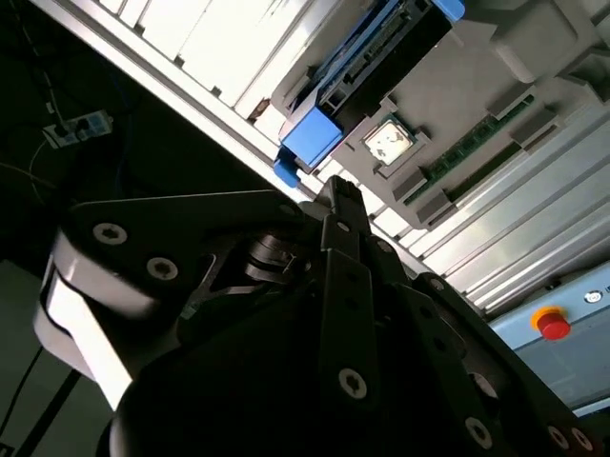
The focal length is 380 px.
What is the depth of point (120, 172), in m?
1.301
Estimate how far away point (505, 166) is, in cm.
36.7
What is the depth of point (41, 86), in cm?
115.9
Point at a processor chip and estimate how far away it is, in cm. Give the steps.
Pixel: (388, 140)
Edges: (373, 154), (403, 128)
Size in the image = sqrt((403 - 373)**2 + (154 - 128)**2) = 40 px
Real size ~ 3.5 cm
Depth = focal length * real size / size in the image = 380 * 3.5 / 40 = 33.2 cm
